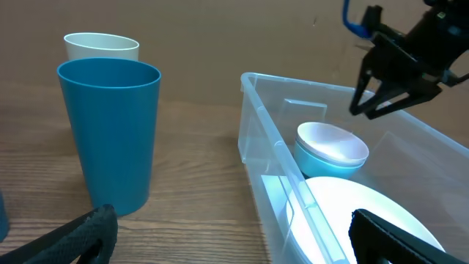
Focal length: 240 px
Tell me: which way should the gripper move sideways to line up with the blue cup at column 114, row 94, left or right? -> Left
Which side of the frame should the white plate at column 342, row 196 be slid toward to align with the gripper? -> Left
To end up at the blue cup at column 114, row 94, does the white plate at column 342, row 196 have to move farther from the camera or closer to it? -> Closer
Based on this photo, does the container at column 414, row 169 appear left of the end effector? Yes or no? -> No
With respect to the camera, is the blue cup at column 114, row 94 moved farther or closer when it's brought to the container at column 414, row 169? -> Farther
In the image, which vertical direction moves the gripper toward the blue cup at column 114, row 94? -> Up
